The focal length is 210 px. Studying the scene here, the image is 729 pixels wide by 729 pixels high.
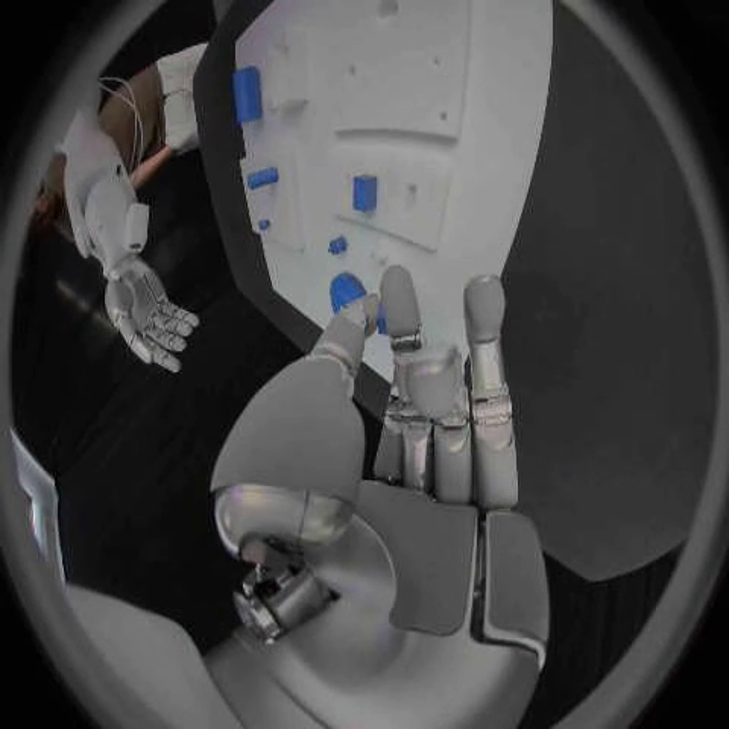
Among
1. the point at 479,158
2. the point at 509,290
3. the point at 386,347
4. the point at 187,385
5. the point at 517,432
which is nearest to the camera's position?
the point at 479,158

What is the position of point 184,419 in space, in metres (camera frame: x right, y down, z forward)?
(-0.690, 0.163, 0.597)

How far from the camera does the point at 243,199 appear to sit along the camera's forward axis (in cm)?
32.6

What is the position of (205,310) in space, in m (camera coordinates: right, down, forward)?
(-0.858, -0.242, 0.898)

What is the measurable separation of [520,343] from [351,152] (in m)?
0.19

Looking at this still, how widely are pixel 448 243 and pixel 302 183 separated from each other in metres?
0.17

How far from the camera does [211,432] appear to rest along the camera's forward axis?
58.1 centimetres

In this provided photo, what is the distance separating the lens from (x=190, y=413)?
23.98 inches

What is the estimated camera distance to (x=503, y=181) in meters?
0.09

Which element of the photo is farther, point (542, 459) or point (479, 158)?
point (542, 459)

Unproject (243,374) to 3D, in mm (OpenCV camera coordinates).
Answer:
(-458, 23, 697)

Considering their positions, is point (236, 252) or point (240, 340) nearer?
point (236, 252)

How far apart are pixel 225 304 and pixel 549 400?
1.21m

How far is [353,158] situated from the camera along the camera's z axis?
0.453 feet

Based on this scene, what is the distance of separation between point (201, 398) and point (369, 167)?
0.84 metres

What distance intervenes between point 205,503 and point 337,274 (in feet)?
2.18

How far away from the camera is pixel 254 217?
0.28 m

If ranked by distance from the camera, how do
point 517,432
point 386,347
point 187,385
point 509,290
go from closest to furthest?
point 509,290 → point 517,432 → point 386,347 → point 187,385

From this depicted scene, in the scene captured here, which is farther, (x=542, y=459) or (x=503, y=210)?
(x=542, y=459)

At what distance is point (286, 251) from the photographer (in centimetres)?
28.4

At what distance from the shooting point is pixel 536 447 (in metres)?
0.17

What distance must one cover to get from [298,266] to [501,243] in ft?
0.85

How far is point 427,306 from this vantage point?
0.17 metres
